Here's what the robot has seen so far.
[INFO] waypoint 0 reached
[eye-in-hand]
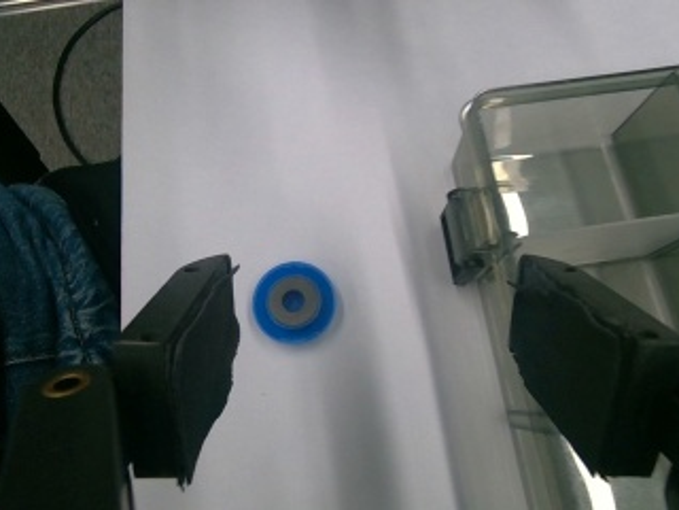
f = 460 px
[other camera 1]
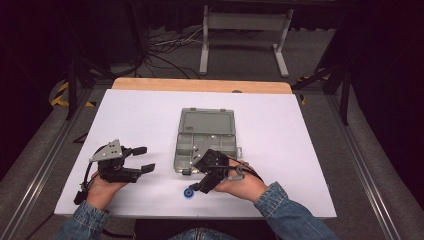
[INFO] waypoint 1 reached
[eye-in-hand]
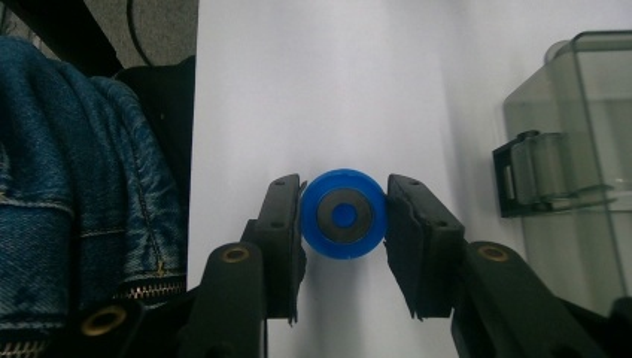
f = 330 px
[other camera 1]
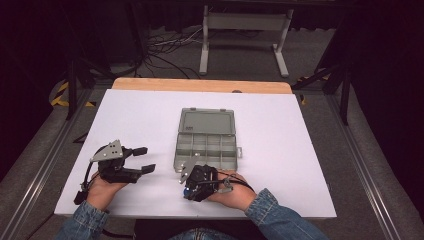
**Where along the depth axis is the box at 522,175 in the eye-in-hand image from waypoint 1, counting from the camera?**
The camera is separated from the box at 522,175 in the eye-in-hand image from waypoint 1 by 105 millimetres.

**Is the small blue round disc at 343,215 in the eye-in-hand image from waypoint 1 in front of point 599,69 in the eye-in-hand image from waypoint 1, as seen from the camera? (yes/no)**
yes

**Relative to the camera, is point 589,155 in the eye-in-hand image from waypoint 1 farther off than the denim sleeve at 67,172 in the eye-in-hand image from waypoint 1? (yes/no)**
no

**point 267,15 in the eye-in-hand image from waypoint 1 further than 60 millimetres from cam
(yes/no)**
yes

